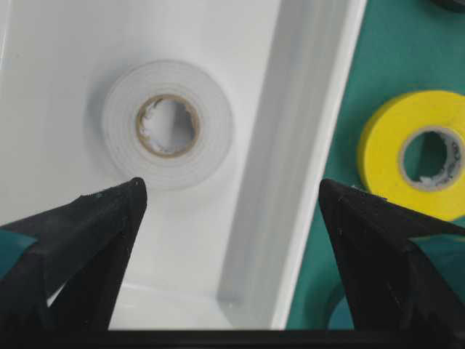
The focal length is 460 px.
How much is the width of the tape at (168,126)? 0.071 metres
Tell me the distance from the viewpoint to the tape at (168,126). 0.274 metres
